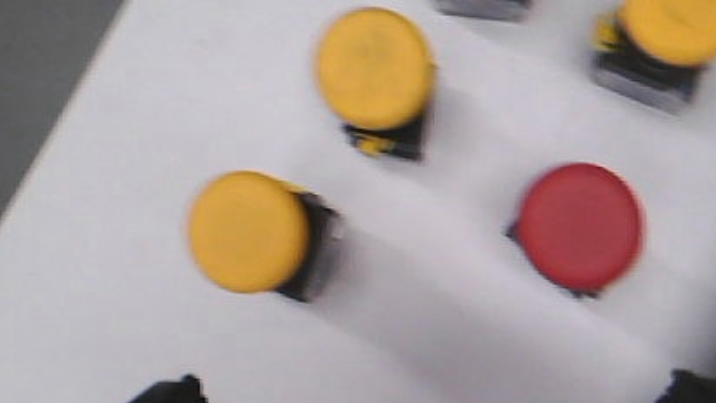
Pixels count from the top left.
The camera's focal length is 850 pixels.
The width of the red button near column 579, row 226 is 3.8 centimetres.
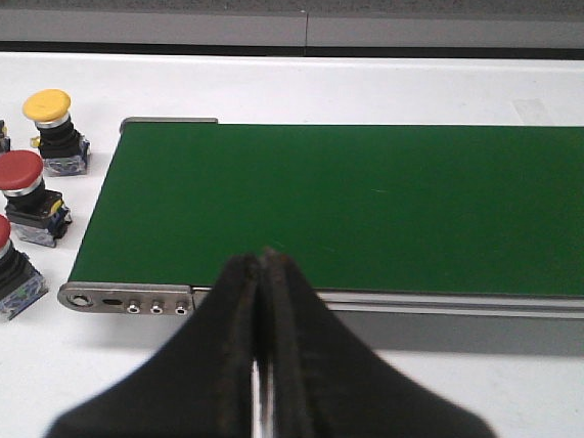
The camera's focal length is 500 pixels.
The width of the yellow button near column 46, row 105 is 3.6 centimetres.
